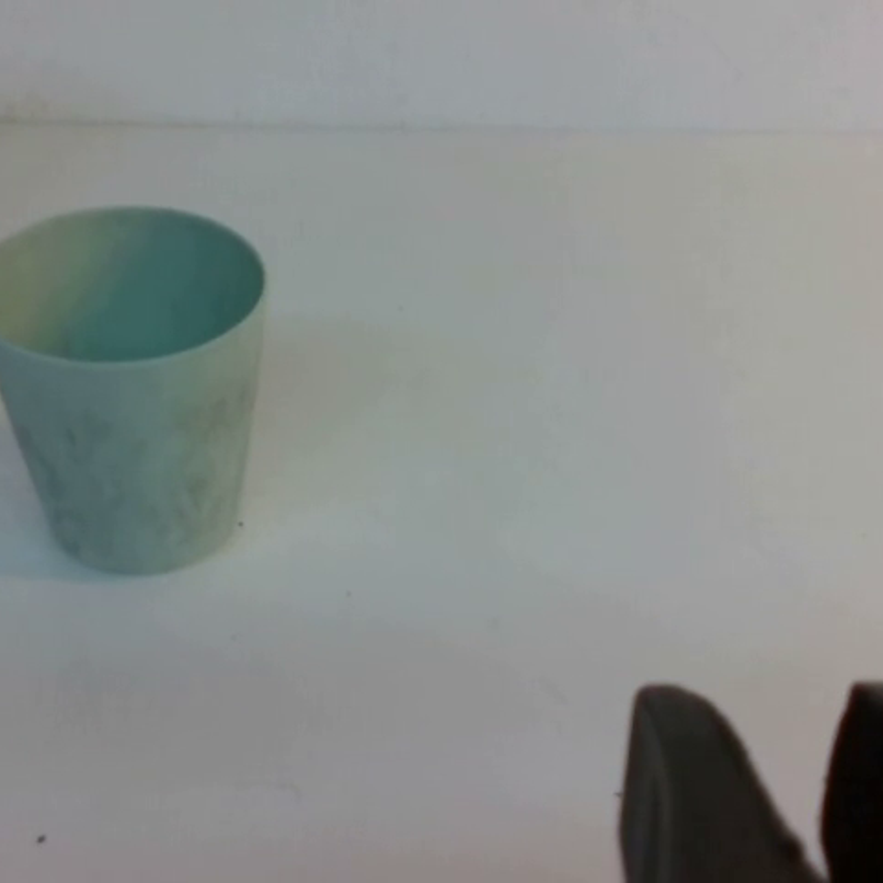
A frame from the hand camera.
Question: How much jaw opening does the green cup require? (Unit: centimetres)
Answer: Probably around 6.7 centimetres.

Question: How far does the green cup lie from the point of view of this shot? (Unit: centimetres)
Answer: The green cup sits about 33.6 centimetres away.

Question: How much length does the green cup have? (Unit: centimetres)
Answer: Estimated 10.5 centimetres.

